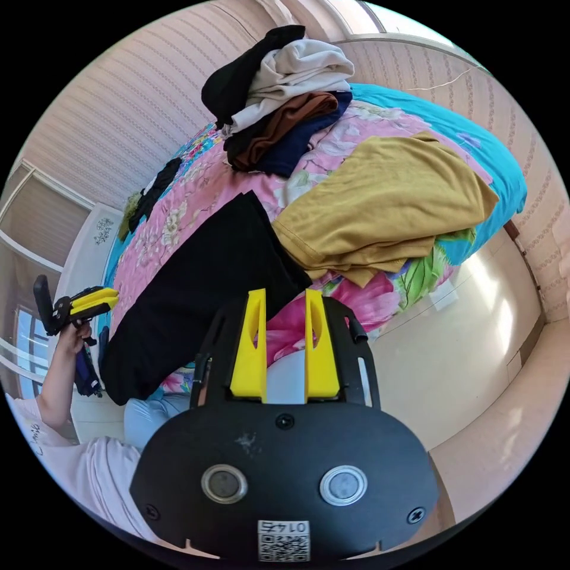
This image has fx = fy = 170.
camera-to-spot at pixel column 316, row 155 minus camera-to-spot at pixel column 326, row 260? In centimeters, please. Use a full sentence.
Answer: The camera's distance to the spot at pixel column 316, row 155 is greater than its distance to the spot at pixel column 326, row 260 by 6.6 cm.
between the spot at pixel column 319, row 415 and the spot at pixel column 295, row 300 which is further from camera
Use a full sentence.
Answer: In terms of distance to the camera, between the spot at pixel column 319, row 415 and the spot at pixel column 295, row 300 the larger belongs to the spot at pixel column 295, row 300.
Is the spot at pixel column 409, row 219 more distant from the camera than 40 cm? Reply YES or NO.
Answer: NO
